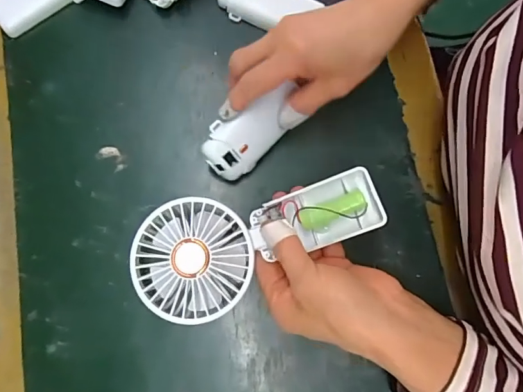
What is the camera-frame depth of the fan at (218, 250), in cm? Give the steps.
Edge pixels: (134, 289), (368, 173)
True size parallel to the image plane ~ 18.9 cm
Size in pixels = sqrt((368 - 134)**2 + (289 - 173)**2) = 261 px
Focal length ~ 420 px
Depth = focal length * true size / size in pixels = 420 * 18.9 / 261 = 30.4 cm
